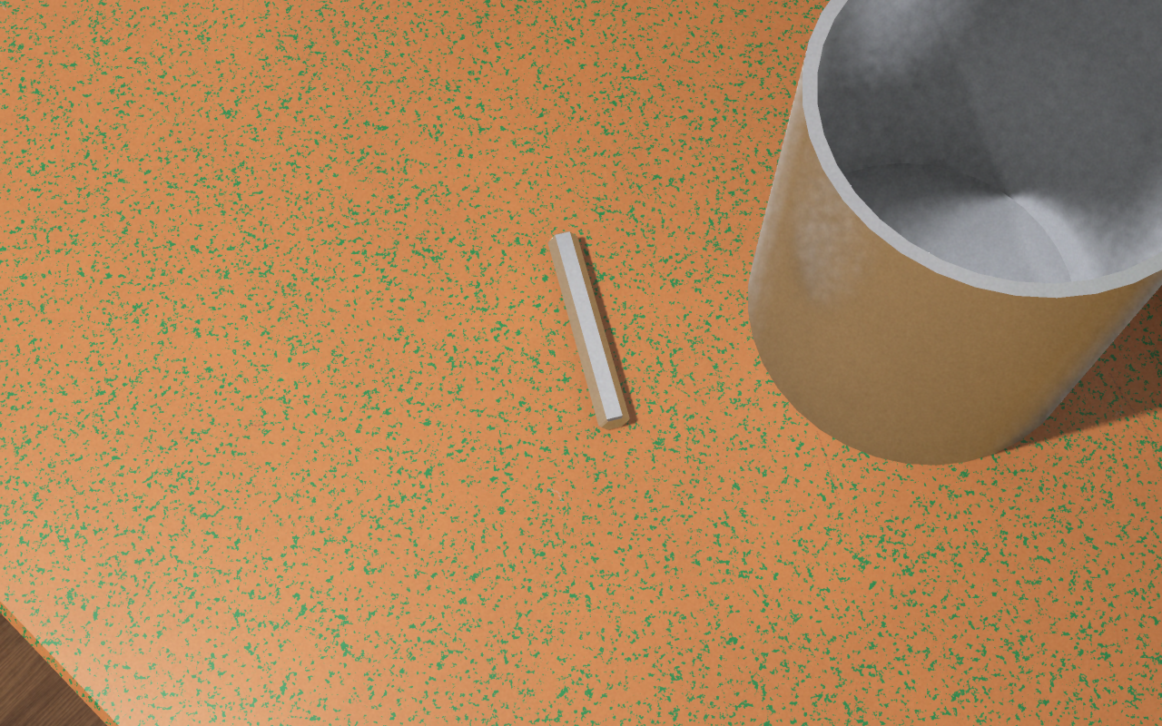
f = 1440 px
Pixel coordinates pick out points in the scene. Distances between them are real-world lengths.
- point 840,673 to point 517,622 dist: 0.08 metres
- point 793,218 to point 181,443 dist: 0.16 metres
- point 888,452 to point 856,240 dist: 0.09 metres
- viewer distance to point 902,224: 0.38 metres
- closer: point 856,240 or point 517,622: point 856,240
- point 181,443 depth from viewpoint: 0.36 metres
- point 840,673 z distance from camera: 0.34 metres
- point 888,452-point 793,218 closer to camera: point 793,218
